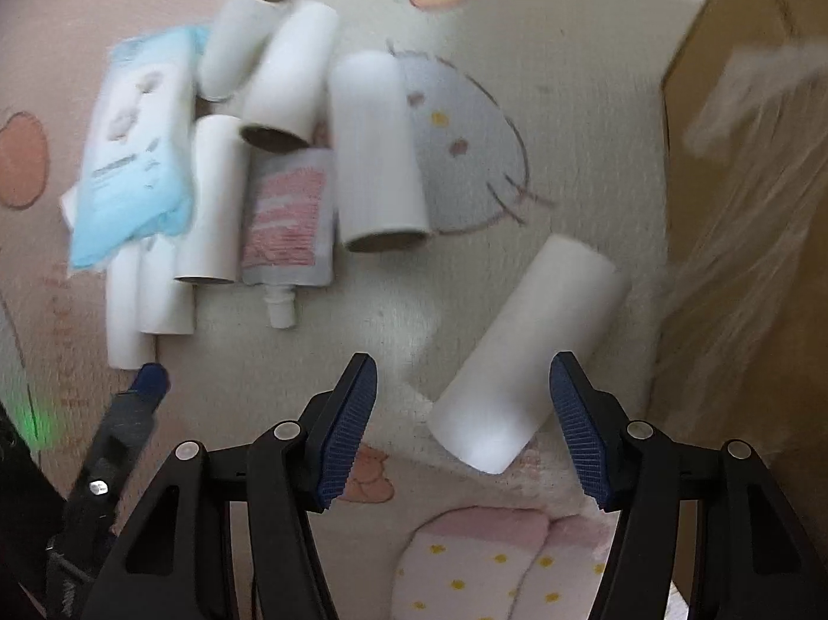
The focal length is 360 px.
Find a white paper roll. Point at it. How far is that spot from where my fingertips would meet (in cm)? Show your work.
Where the fingertips would meet: pixel (462, 362), depth ≈ 12.9 cm
White paper roll: pixel (381, 204), depth ≈ 14.5 cm
Ahead = object depth − fingertip depth = 14.5 − 12.9 = 1.6 cm
Right of the fingertips ≈ -3.3 cm
Down from the fingertips ≈ -6.0 cm
Distance = √(ahead² + right² + down²) = √(1.6² + (-3.3)² + (-6.0)²) = 7.0 cm
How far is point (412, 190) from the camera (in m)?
0.152
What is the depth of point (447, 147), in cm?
19.0
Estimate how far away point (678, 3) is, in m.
0.184
